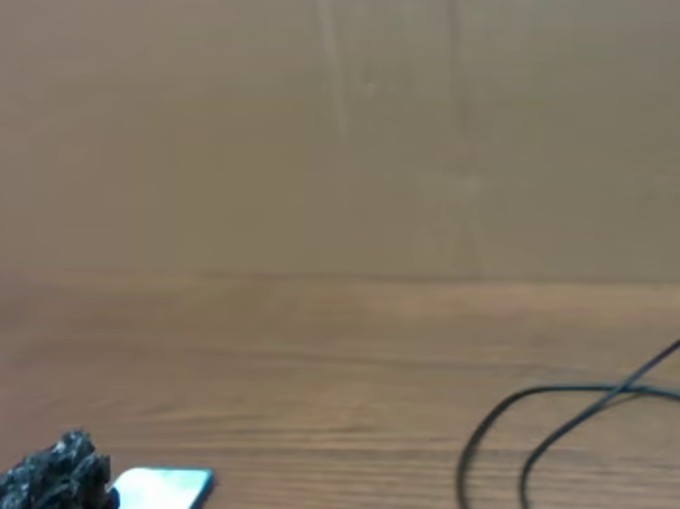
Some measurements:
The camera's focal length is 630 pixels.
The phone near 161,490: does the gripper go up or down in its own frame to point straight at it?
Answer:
You'd move down.
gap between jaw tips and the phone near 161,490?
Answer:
Close to 41.9cm.
